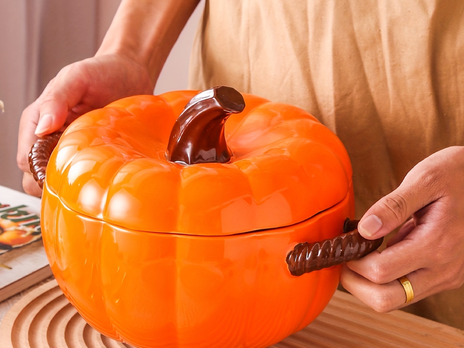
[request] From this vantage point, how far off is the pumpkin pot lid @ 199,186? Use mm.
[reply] 724
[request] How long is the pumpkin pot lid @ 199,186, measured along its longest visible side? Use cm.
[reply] 22.0
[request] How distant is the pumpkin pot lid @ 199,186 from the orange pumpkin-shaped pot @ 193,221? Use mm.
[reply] 25
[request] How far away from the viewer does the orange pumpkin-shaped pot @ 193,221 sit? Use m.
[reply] 0.718
